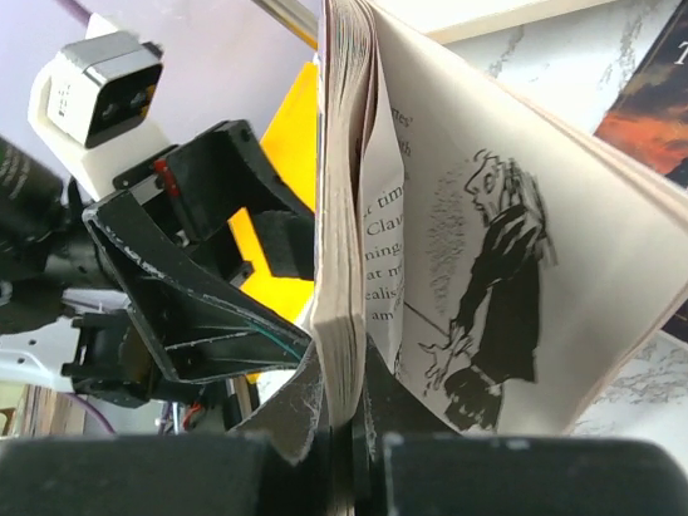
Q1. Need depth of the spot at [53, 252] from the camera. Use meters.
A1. 0.282 m

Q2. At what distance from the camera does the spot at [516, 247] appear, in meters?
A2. 0.136 m

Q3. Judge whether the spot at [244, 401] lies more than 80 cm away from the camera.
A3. no

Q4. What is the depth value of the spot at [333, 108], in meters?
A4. 0.113 m

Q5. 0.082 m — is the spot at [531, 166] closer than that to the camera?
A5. no

